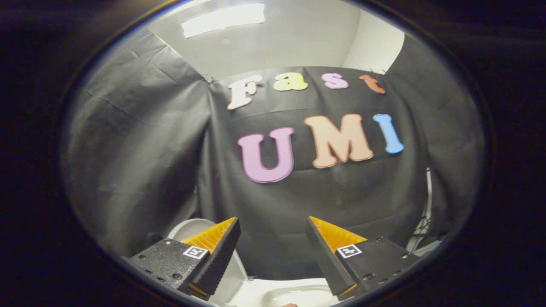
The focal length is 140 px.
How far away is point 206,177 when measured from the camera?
641mm

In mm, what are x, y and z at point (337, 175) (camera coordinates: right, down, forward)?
(290, 102, 607)

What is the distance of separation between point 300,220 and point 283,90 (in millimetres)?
978

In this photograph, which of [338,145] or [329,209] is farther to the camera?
[338,145]

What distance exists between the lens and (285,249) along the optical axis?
0.486 metres

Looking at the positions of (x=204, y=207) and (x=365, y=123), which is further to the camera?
(x=365, y=123)

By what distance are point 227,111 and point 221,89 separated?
427 mm

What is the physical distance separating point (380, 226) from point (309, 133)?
28.30 inches

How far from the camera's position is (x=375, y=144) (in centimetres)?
63.7

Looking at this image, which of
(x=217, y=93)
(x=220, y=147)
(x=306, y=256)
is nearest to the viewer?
(x=306, y=256)

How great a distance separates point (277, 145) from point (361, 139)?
47.8 cm

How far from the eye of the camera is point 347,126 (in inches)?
27.70

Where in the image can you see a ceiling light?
(224, 19)

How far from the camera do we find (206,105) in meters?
0.942

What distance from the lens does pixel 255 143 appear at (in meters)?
0.756

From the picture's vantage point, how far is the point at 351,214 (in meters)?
0.515

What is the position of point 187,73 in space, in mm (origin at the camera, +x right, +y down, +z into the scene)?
(-864, -916, 849)

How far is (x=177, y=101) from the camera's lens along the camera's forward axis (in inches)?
27.04

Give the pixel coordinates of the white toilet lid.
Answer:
(190, 226)
